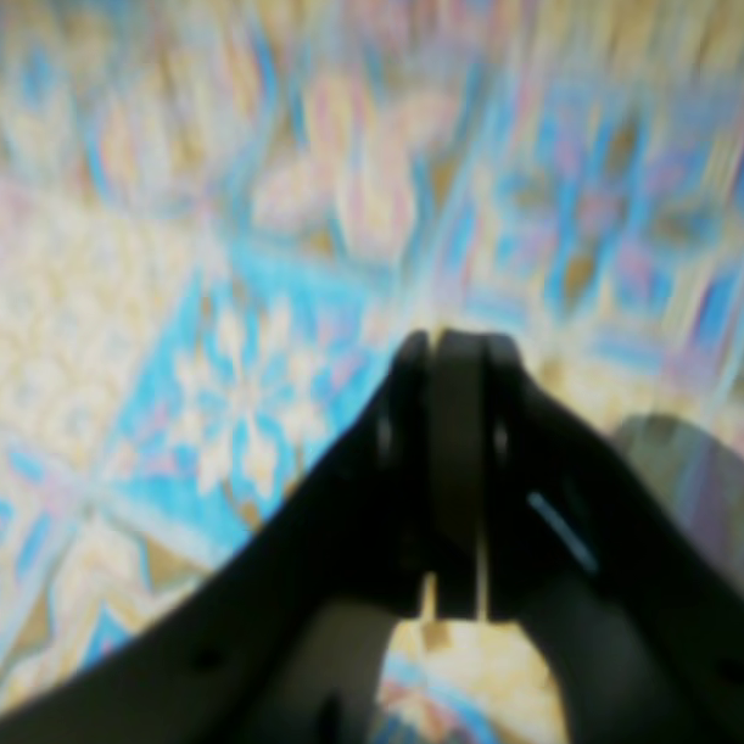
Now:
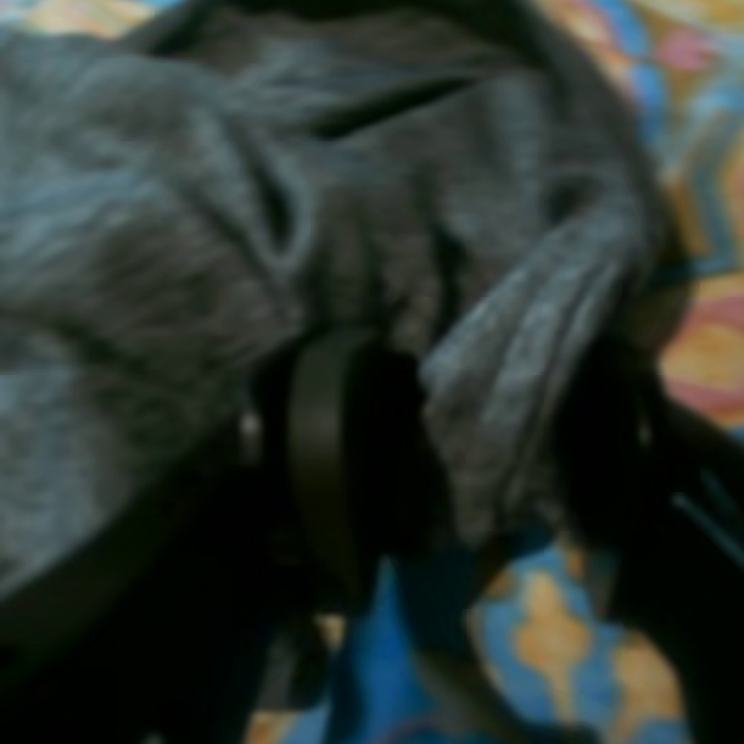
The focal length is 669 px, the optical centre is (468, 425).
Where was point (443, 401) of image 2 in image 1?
moved
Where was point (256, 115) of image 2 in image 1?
out of view
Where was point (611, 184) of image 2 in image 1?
out of view
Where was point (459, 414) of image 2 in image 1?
moved
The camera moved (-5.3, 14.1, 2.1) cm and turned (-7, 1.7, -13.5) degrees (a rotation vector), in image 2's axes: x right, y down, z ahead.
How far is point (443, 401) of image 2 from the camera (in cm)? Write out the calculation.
In image 1: it moved, so can't triangulate
Depth by eye ≈ 9.8 cm
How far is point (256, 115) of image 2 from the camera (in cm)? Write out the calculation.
In image 1: out of view, so can't triangulate
Depth by eye ≈ 12.6 cm
